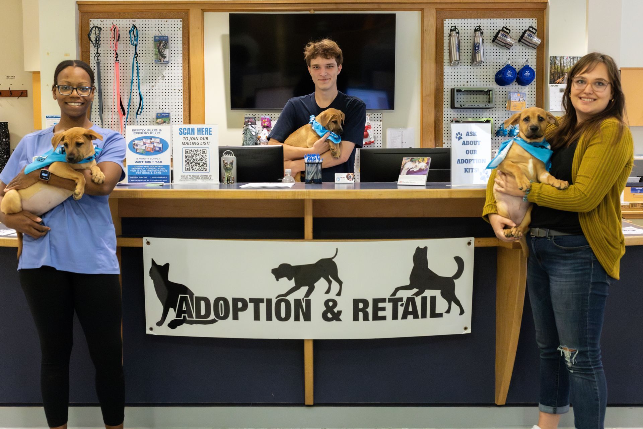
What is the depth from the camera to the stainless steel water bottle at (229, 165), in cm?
234.4
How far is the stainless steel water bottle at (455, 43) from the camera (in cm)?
439.1
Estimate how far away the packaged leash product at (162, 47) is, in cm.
446.1
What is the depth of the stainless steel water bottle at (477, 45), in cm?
437.9
